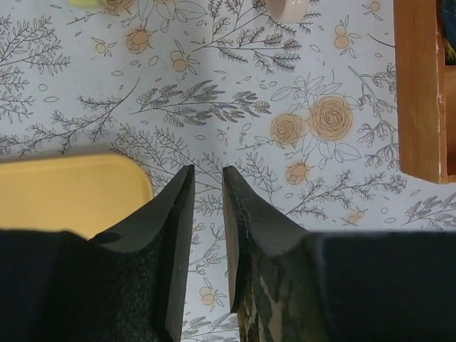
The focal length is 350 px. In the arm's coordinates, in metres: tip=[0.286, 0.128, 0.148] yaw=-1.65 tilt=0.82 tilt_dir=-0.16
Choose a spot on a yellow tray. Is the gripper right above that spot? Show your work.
Yellow tray: pixel (80, 194)
Spot straight below the gripper: (195, 143)
Error right in the image ≈ -0.092 m
Error up in the image ≈ -0.040 m
Image right, in the arm's axes = (cos(yaw), sin(yaw)) = (cos(-1.65), sin(-1.65)) = (-0.079, -0.997)
Image up, in the arm's axes = (-sin(yaw), cos(yaw)) = (0.997, -0.079)
Move = error right × image right + error up × image up = -0.092 × (-0.079, -0.997) + (-0.040) × (0.997, -0.079) = (-0.033, 0.095) m
Goal = tip + move = (0.286, 0.128) + (-0.033, 0.095) = (0.253, 0.223) m
Distance to move = √((-0.033)² + 0.095²) = 0.101 m
Lined up (within 0.02 m)? 0.101 ≥ 0.02, so no
